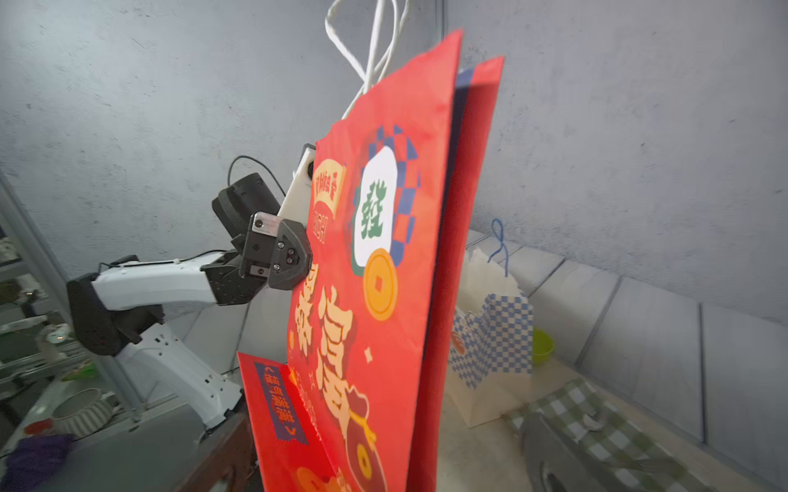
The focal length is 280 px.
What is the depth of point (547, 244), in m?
0.727
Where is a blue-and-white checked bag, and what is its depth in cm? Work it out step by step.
Location: (496, 335)
Opposite edges: (490, 372), (492, 294)
Size in pixels = √((492 − 490)² + (372 − 294)²) = 78 px
Real size ≈ 16.1 cm
Depth = focal length × real size / size in pixels = 280 × 16.1 / 78 = 57.8 cm
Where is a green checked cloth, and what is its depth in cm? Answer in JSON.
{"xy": [619, 441], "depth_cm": 49.4}
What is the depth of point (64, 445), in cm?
60.0
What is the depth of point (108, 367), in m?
0.638
